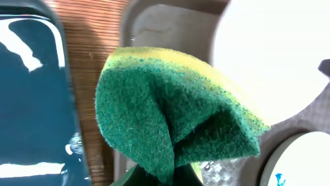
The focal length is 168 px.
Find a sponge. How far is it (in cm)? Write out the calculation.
Position in the image: (170, 118)
Edge pixels: (140, 166), (211, 66)
Apparent span = sqrt((211 - 140)**2 + (166 - 66)**2) = 123 px
Real span ~ 5.0 cm
Distance from the camera = focal length * real span / apparent span = 168 * 5.0 / 123 = 6.8 cm
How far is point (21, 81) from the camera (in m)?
0.143
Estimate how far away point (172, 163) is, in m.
0.064
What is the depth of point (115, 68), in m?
0.063
